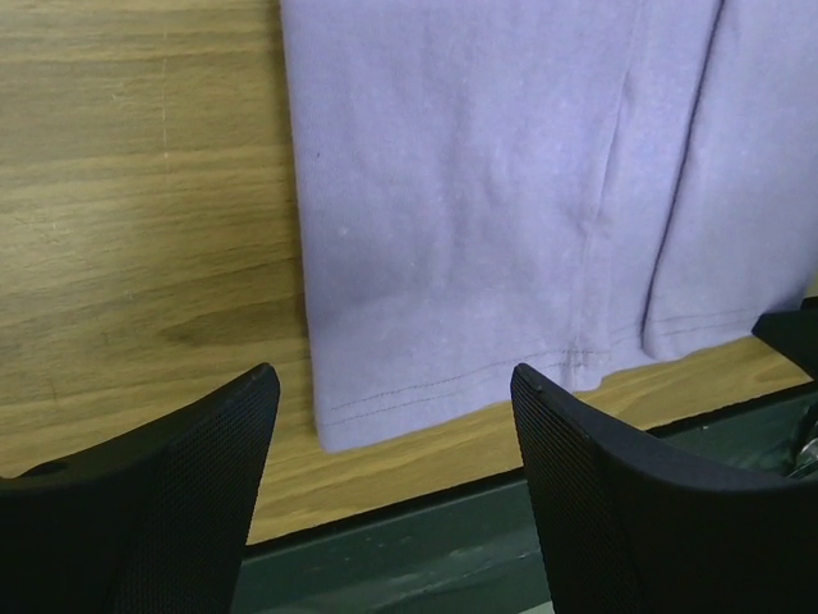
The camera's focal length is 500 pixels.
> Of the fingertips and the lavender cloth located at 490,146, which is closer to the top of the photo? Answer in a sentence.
The lavender cloth located at 490,146 is nearer the top of the photo than the fingertips.
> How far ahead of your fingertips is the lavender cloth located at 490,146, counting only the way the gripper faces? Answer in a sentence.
The along-axis distance from the fingertips to the lavender cloth located at 490,146 works out to 7.1 cm.
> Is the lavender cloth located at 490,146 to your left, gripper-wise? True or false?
False.
